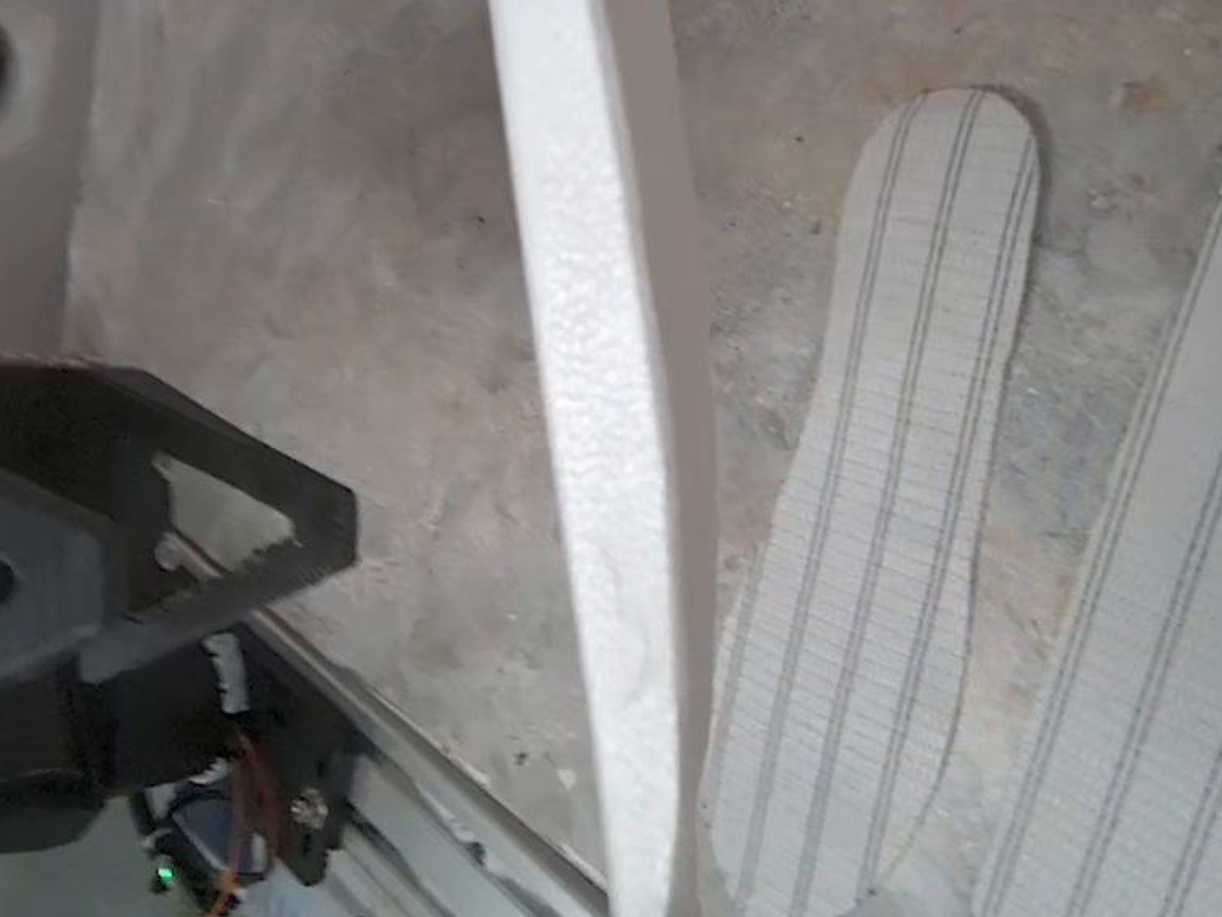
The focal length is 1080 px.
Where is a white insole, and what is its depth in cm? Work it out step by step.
Location: (848, 644)
Endpoints: (779, 496), (981, 527)
Span in the image = √((981 − 779)² + (527 − 496)²) = 204 px
Physical span ≈ 5.8 cm
Distance from the camera = focal length × physical span ÷ span in the image = 1080 × 5.8 ÷ 204 = 30.7 cm
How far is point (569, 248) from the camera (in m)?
0.09
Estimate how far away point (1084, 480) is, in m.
0.26
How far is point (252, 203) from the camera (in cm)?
51.8
